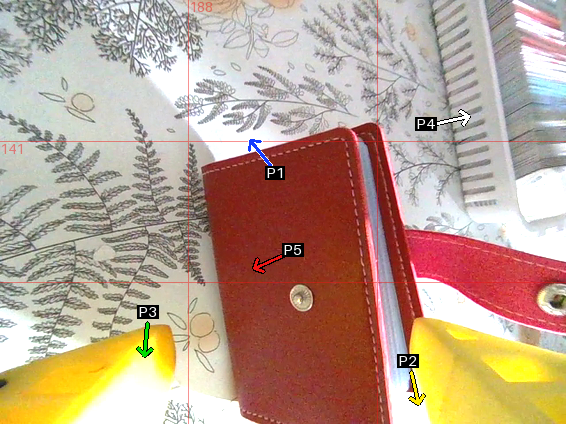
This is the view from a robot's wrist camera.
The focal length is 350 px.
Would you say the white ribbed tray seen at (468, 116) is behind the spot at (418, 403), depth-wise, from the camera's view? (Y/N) Y.
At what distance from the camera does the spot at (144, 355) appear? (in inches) I'd estimate 3.1 inches.
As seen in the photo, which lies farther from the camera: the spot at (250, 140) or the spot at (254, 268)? The spot at (250, 140) is the more distant one.
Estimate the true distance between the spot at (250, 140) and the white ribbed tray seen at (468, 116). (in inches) roughly 7.1 inches
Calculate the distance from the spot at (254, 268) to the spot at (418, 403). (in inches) That's roughly 6.2 inches.
